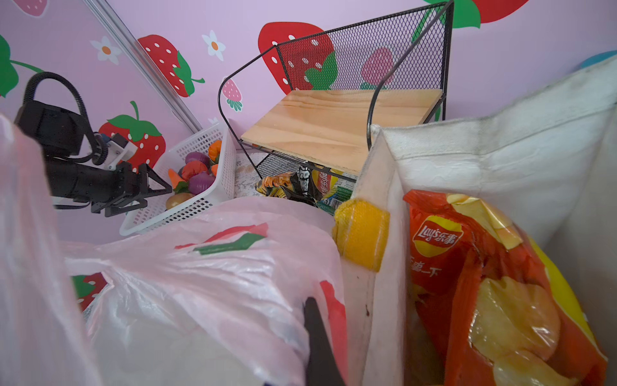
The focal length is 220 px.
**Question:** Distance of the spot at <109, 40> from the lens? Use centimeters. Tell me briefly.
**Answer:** 59 centimetres.

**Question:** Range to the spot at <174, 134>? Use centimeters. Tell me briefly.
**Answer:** About 74 centimetres.

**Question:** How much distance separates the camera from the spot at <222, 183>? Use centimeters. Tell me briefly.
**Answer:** 50 centimetres.

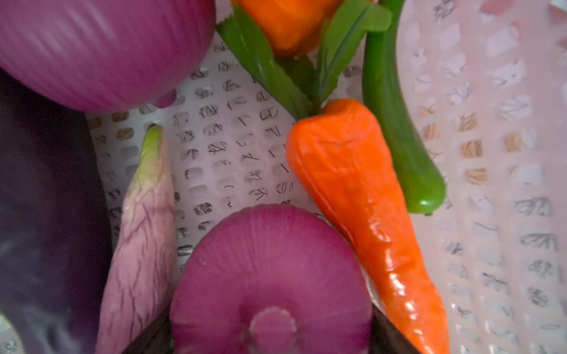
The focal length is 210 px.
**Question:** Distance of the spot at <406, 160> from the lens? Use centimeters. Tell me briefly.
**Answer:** 9 centimetres.

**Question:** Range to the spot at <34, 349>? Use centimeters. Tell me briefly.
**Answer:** About 7 centimetres.

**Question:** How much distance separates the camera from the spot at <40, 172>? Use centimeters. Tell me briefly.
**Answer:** 8 centimetres.

